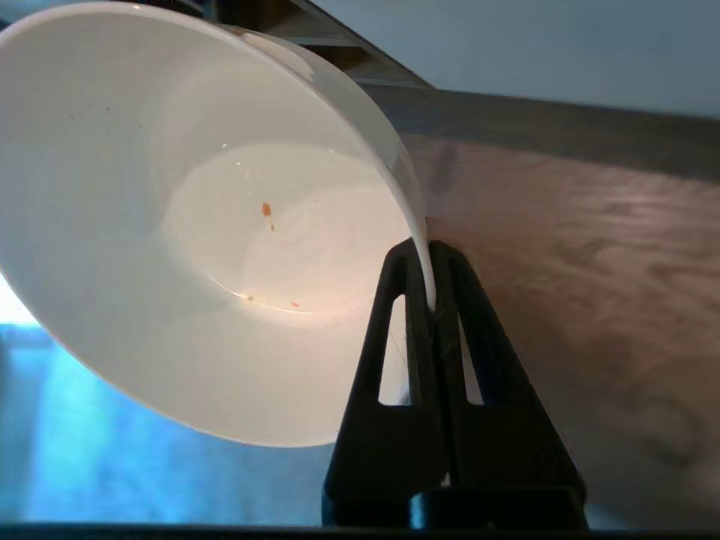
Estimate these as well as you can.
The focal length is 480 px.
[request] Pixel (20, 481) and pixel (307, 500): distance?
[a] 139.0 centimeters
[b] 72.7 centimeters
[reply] [a]
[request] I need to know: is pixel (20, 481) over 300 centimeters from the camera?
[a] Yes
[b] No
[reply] [b]
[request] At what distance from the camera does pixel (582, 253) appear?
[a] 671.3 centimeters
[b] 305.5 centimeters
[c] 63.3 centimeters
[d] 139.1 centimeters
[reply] [c]
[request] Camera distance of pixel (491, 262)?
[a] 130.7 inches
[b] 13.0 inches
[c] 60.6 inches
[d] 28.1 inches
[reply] [d]
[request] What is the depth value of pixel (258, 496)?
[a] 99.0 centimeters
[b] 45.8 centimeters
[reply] [a]
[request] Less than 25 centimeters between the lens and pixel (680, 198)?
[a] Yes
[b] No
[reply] [b]
